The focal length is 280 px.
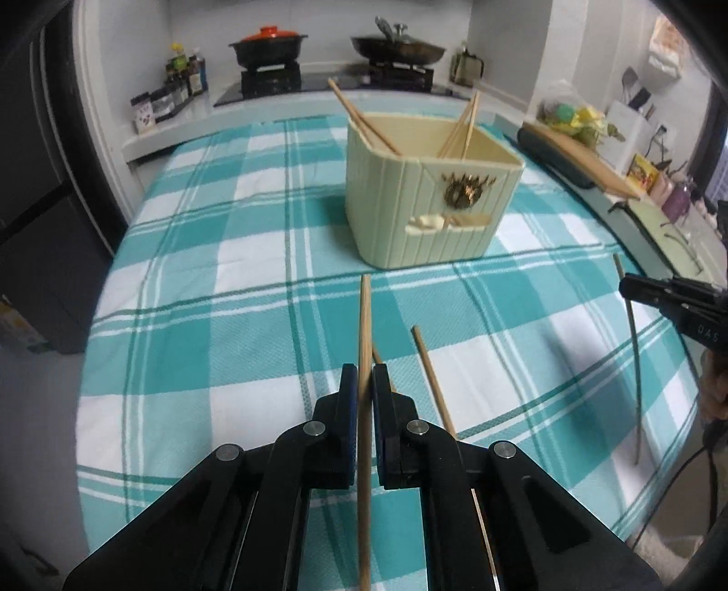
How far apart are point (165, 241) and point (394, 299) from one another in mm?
297

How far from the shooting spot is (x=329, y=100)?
1.733 feet

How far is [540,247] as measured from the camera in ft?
1.093

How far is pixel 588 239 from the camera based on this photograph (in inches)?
14.36

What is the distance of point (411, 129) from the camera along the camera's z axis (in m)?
0.275

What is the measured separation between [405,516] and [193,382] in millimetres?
196

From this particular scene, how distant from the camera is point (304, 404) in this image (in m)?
0.200

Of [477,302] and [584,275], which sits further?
[584,275]

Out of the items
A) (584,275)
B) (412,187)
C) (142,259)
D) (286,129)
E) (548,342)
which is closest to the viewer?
(412,187)

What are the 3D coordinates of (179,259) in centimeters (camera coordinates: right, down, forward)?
(-21.3, -4.9, 27.7)

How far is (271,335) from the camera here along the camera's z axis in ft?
0.763

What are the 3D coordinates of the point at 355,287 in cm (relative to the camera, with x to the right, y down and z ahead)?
(-0.6, -1.3, 26.9)

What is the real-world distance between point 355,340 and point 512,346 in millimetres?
149

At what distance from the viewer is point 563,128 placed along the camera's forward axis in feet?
2.006

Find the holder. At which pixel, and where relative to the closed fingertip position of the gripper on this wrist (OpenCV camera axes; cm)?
[422,209], offset (5.3, -11.3, 9.8)

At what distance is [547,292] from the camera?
284 millimetres

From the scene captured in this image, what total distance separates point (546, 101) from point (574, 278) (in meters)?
0.821

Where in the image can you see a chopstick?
[364,318]
